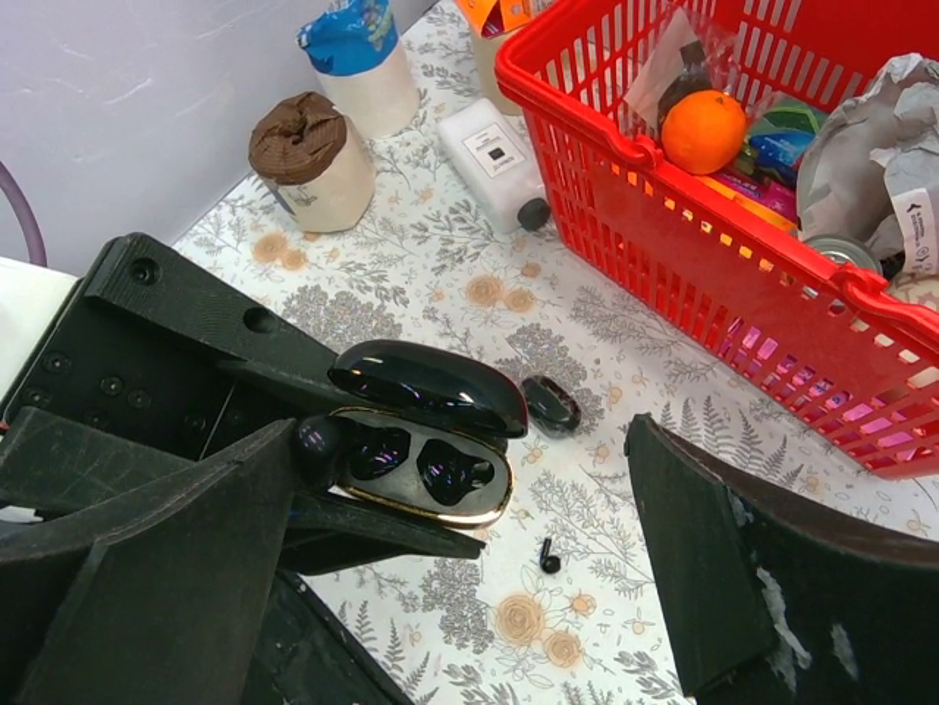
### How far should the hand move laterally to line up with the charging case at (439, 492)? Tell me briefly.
Maybe 0.6 cm to the left.

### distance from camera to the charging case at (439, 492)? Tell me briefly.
I'd say 14.8 cm.

